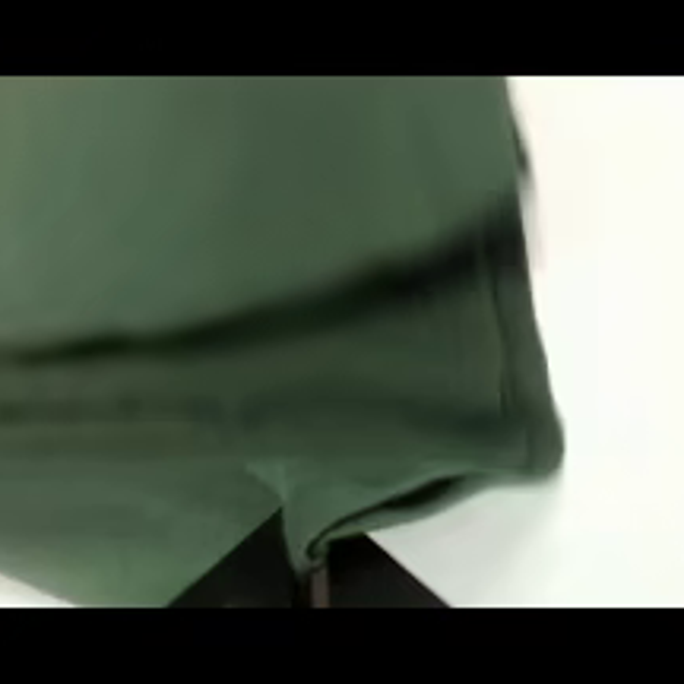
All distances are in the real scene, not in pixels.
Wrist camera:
What is the direct line distance between the spot at (543, 413) and the spot at (571, 166)?
Answer: 7.1 centimeters
From where this photo was taken, how far away is the spot at (517, 204)?
Answer: 21.3 centimeters
i need the depth for the spot at (676, 270)
Answer: 19.2 centimeters
How far away from the viewer does the spot at (571, 166) sit?
Answer: 19.9 centimeters
From this vantage point, how far off is the spot at (666, 425)?
Answer: 20.2 centimeters
how far is it the spot at (666, 425) to the spot at (676, 270)
Answer: 4.2 centimeters
